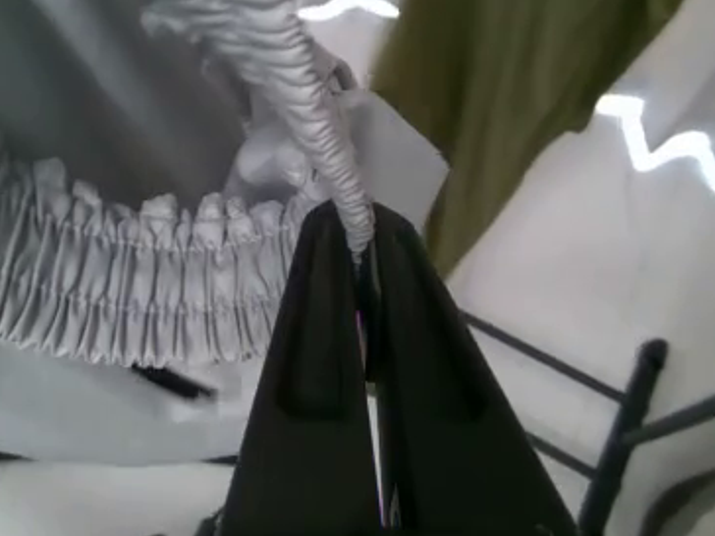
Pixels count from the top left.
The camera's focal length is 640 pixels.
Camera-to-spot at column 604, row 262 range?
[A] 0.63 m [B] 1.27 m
[B] 1.27 m
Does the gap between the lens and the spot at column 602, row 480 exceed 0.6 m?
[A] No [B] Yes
[B] Yes
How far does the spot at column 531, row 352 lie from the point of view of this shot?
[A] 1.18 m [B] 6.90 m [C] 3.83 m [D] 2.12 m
[A] 1.18 m
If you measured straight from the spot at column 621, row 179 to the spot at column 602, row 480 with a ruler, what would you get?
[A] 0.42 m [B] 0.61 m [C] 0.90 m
[B] 0.61 m
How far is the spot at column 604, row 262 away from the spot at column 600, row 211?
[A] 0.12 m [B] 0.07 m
[A] 0.12 m
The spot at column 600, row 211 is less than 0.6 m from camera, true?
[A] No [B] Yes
[A] No
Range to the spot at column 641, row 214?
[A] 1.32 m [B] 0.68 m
[A] 1.32 m
